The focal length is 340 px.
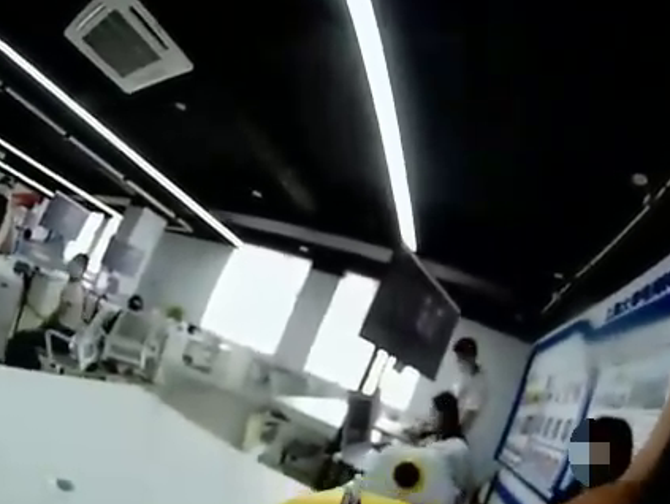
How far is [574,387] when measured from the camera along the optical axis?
2227 mm

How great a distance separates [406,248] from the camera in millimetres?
1123

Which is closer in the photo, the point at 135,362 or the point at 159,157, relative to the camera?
the point at 135,362

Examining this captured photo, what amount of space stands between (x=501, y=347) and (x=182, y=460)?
4532 millimetres

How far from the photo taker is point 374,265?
510.7 centimetres

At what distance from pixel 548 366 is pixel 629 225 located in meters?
2.112

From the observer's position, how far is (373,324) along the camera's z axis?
1.027m

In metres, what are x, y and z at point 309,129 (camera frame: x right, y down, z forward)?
(-0.216, -1.042, 2.687)

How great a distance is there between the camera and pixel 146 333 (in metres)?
2.858

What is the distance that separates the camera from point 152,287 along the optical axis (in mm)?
5724

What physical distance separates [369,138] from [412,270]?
1.723 metres

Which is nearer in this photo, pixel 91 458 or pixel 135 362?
pixel 91 458

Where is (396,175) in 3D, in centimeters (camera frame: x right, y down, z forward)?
(42.5, -55.9, 233.0)

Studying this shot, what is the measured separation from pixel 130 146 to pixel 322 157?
2413 mm

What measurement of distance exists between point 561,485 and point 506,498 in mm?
1050

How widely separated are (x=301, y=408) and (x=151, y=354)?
2095 mm

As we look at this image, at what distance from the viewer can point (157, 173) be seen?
3910 mm

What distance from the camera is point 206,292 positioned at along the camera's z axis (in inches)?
217.33

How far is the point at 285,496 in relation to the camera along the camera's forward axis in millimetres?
728

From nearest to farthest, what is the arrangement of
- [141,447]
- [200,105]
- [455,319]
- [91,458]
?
1. [91,458]
2. [141,447]
3. [455,319]
4. [200,105]

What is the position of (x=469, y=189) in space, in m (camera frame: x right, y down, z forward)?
(1.082, -0.560, 2.593)

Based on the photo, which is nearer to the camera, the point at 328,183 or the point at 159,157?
the point at 328,183

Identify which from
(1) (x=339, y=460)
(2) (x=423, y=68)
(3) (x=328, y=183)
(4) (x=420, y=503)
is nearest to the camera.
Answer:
(4) (x=420, y=503)
